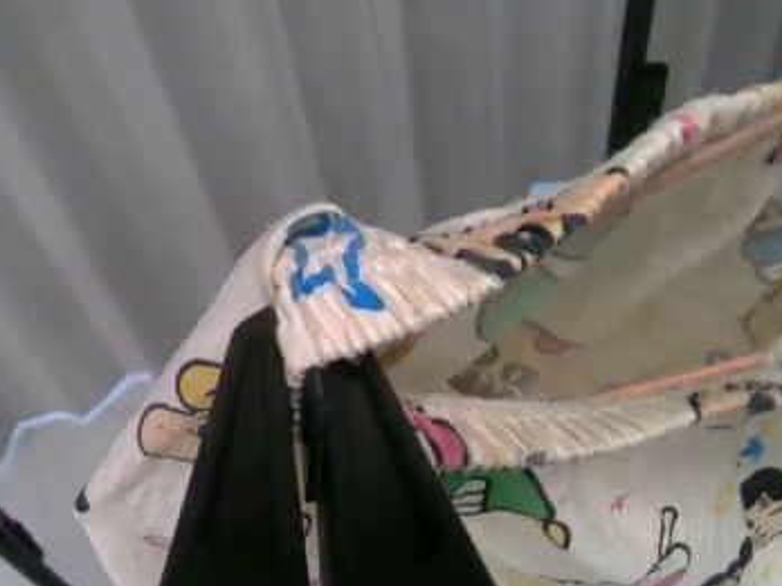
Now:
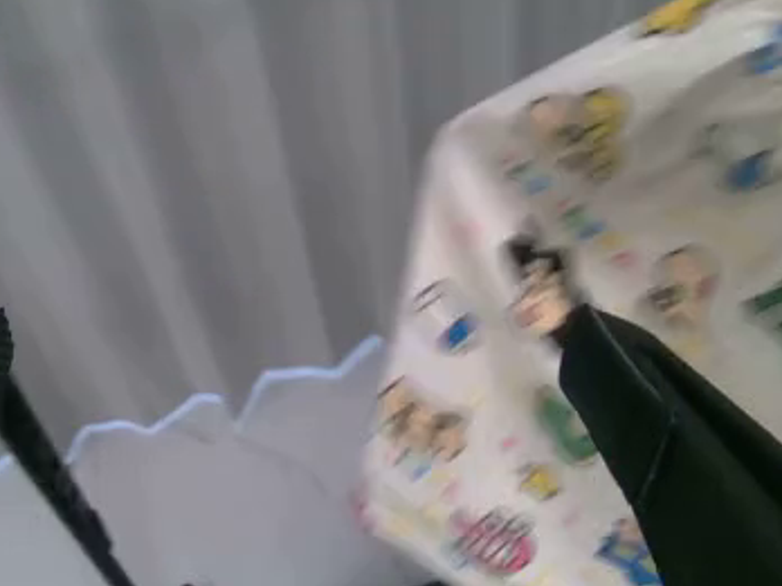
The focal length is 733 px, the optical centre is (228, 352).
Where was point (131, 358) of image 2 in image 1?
[53, 347]
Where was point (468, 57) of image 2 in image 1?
out of view
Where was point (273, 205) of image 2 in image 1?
[173, 173]
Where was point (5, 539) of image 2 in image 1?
out of view
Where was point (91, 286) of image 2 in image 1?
out of view
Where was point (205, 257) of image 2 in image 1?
[112, 235]
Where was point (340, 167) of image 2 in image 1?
[236, 125]
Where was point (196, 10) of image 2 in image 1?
out of view
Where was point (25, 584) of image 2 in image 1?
out of view
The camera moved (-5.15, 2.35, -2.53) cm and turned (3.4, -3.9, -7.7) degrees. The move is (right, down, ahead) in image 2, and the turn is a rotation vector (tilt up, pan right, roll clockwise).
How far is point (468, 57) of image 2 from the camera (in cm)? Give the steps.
In image 1: out of view, so can't triangulate
Depth by eye ≈ 117.1 cm
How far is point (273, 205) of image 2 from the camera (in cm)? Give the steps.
In image 1: (173, 173)
Lens distortion: small
Without the rotation = (173, 173) rotated by (-3.4, 3.9, 7.7) degrees = (244, 216)
Shift in x = 244 − 273 = -29 px
Pixels from centre = 244 − 228 = 16 px
Depth = (focal length × move right − pixels from centre × move ahead) / shift = (733 × (-5.15) − 16 × (-2.53)) / (-29) = (-3774.95 − (-40.48)) / (-29) = -3734.47 / (-29) = 128.8 cm
